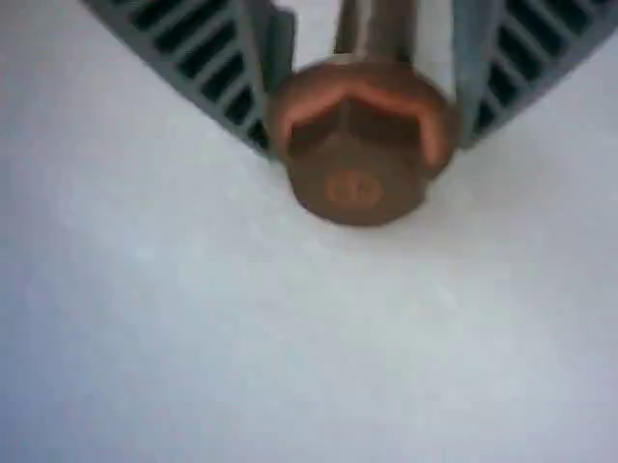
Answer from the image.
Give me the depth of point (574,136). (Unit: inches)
~4.1 inches

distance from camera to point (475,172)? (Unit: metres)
~0.108 metres

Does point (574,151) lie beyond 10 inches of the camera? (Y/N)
N

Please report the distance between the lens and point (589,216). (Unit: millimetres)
~118 millimetres

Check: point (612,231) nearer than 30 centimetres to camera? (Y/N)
Y

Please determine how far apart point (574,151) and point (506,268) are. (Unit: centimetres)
~3.7 centimetres

